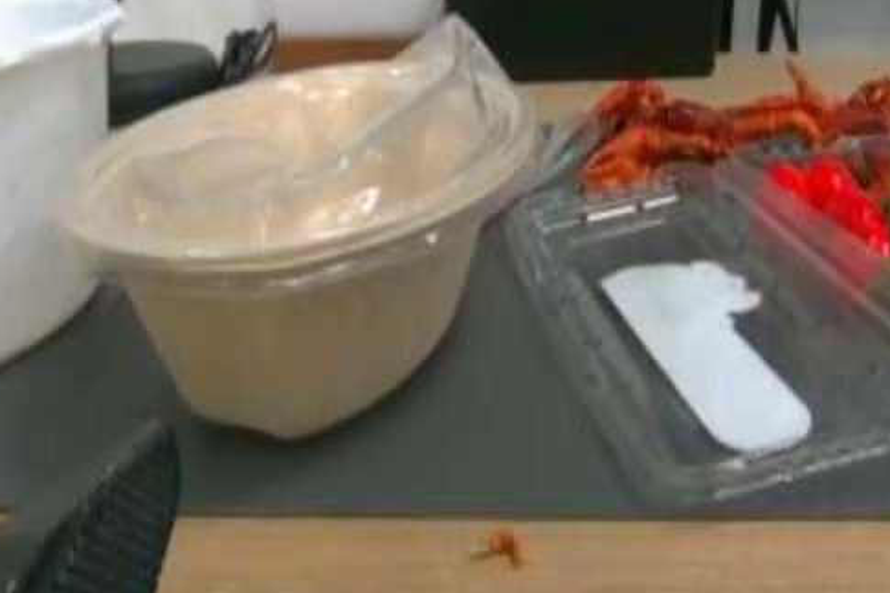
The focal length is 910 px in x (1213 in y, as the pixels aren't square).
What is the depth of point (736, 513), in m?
0.26
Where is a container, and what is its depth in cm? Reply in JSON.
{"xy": [294, 256], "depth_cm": 23.3}
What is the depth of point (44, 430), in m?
0.30
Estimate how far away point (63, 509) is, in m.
0.09
